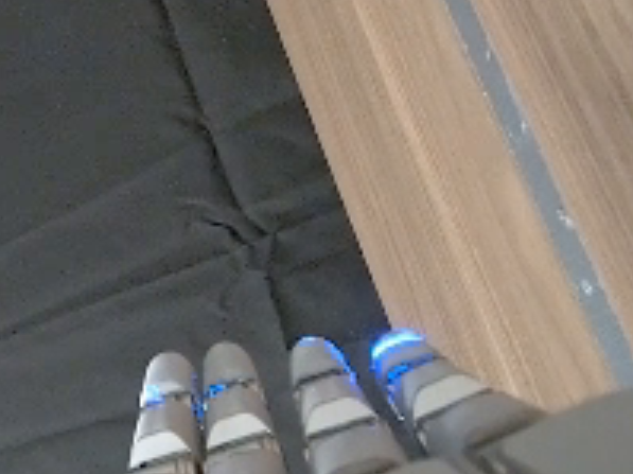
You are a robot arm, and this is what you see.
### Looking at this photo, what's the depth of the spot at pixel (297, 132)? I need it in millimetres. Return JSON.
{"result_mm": 687}

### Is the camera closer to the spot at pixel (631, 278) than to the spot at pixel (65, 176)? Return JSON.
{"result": true}

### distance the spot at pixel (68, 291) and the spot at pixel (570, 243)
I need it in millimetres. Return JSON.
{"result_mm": 477}

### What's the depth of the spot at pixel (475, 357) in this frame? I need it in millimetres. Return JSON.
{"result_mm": 412}

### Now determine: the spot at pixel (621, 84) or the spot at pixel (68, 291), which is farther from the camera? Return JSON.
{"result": "spot at pixel (68, 291)"}

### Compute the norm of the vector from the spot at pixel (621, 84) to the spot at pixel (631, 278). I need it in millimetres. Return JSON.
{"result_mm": 57}

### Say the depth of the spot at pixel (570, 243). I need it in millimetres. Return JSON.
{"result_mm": 296}

